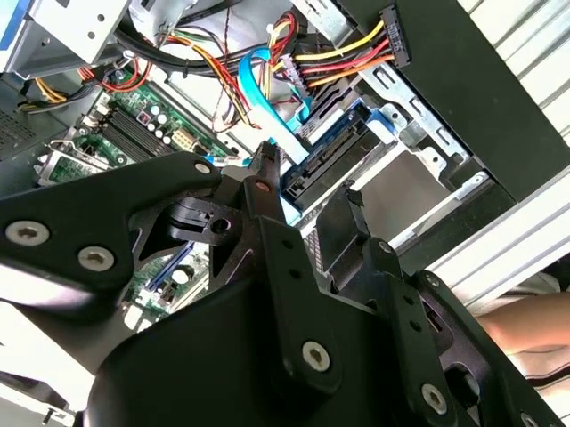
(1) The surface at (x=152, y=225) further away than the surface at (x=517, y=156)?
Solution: Nope
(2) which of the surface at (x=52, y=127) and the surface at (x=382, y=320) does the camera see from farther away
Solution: The surface at (x=52, y=127) is further away.
